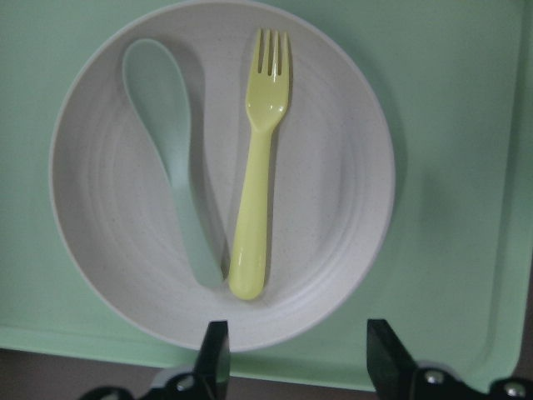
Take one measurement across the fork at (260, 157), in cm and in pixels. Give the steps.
True span ≈ 16.2 cm
Opposite edges: (247, 299), (273, 31)
Apparent span = √((273 - 247)² + (299 - 31)²) = 269 px
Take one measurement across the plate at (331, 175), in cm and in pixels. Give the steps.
True span ≈ 19.7 cm
Opposite edges: (50, 176), (394, 176)
Apparent span = 394 - 50 = 344 px
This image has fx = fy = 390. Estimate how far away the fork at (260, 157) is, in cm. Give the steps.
Depth = focal length × true span / apparent span = 390 × 16.2 / 269 = 23.5 cm
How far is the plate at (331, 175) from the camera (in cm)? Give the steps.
Depth = focal length × true span / apparent span = 390 × 19.7 / 344 = 22.3 cm
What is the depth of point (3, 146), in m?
0.256
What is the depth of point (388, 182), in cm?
21.6
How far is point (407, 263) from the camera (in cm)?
24.4
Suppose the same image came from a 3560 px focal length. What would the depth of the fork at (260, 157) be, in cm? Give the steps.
Depth = focal length × true span / apparent span = 3560 × 16.2 / 269 = 214.4 cm
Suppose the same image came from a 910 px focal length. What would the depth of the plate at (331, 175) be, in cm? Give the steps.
Depth = focal length × true span / apparent span = 910 × 19.7 / 344 = 52.1 cm
